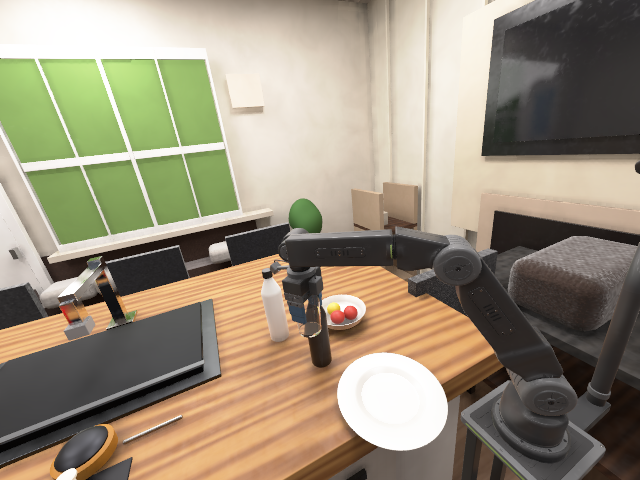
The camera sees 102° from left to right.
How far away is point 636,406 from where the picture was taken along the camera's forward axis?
43.81 inches

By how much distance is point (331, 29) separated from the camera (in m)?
2.595

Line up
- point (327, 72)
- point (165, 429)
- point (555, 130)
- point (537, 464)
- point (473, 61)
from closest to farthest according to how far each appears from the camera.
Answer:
point (537, 464), point (165, 429), point (555, 130), point (473, 61), point (327, 72)

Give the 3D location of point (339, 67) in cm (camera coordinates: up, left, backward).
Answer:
(181.9, -20.6, -272.8)

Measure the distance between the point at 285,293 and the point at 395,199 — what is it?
2.518 metres

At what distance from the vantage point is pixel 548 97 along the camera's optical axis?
4.385ft

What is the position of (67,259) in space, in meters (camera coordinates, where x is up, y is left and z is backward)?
(-0.156, 2.018, -2.068)

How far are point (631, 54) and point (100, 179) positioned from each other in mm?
3237

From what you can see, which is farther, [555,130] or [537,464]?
[555,130]

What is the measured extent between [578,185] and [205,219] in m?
2.707

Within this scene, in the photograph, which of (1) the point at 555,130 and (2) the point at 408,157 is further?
(2) the point at 408,157

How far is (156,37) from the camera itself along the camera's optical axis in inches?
81.39

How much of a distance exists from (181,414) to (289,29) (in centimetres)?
301.3

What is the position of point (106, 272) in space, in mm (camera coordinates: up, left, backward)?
(-139, 913, -1106)

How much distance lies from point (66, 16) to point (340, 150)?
240.4 cm

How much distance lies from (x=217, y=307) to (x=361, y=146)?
100.35 inches

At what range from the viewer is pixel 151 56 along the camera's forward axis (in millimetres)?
2014

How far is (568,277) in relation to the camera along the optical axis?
3.009 feet

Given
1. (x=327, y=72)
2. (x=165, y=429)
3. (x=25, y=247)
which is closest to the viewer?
(x=165, y=429)

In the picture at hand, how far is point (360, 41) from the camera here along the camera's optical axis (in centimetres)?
274.6

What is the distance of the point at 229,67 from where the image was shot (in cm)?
232.4

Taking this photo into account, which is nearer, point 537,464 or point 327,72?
point 537,464

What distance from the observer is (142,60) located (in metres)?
2.006
